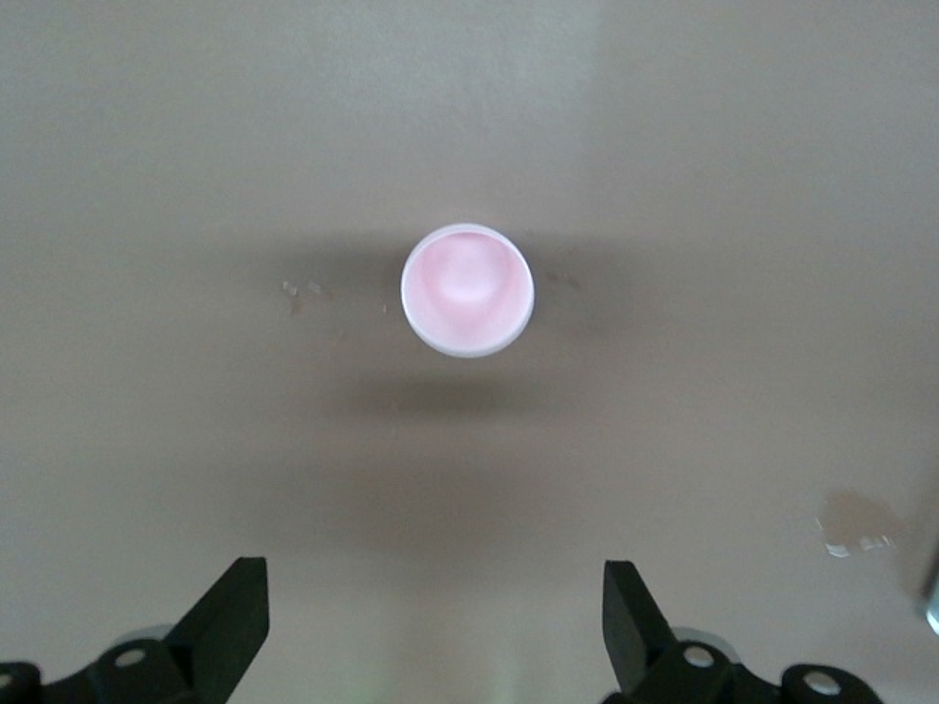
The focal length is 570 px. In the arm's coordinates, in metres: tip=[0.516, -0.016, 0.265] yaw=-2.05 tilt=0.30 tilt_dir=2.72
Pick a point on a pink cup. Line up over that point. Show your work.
Pink cup: pixel (467, 286)
Going straight down, the gripper lands at: (452, 304)
Gap right in the picture ≈ 0.011 m
Gap up in the picture ≈ 0.017 m
Picture right, in the arm's axes = (cos(yaw), sin(yaw)) = (cos(-2.05), sin(-2.05)) = (-0.461, -0.887)
Picture up, in the arm's axes = (-sin(yaw), cos(yaw)) = (0.887, -0.461)
Move = gap right * picture right + gap up * picture up = 0.011 * (-0.461, -0.887) + 0.017 * (0.887, -0.461) = (0.010, -0.018) m
Goal = tip + move = (0.516, -0.016) + (0.010, -0.018) = (0.526, -0.034) m
Distance to move = sqrt(0.010^2 + (-0.018)^2) = 0.021 m
Lined up before the move (within 0.02 m)? 0.021 >= 0.02, so no
